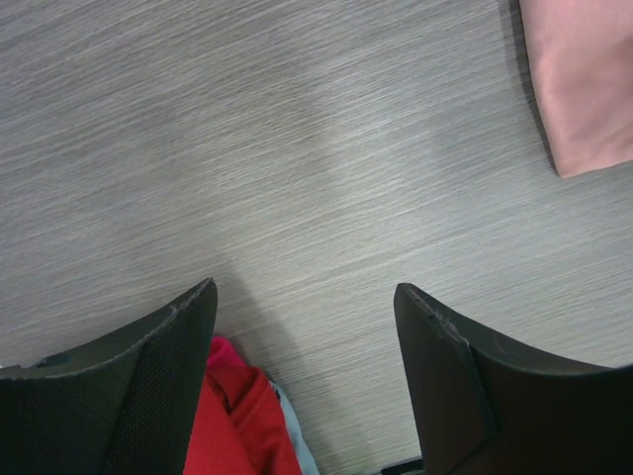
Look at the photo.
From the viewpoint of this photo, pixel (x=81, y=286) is 31 centimeters away.
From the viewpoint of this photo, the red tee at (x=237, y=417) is 28 centimeters away.
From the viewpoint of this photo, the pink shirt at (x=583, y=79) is 27 centimeters away.
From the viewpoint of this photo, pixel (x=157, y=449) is 9 centimeters away.
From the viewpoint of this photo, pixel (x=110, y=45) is 25 centimeters away.
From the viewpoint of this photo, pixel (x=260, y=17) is 25 centimeters away.
